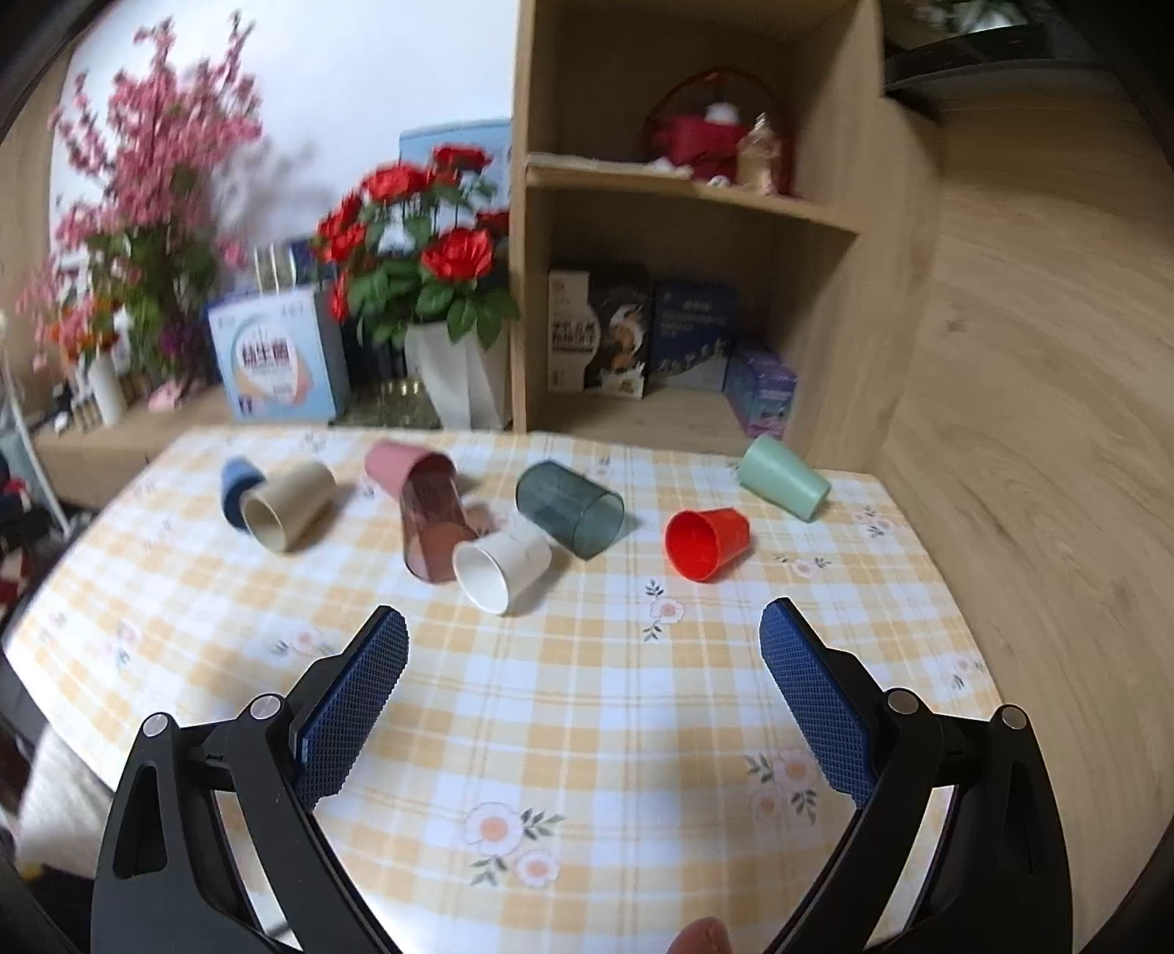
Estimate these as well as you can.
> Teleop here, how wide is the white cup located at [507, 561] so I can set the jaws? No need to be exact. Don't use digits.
two inches
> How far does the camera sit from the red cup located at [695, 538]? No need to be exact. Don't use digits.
seventeen inches
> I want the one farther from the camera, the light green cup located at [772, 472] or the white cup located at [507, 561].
the light green cup
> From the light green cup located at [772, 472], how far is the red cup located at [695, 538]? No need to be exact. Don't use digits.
six inches
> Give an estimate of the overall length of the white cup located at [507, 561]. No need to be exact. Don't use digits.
three inches
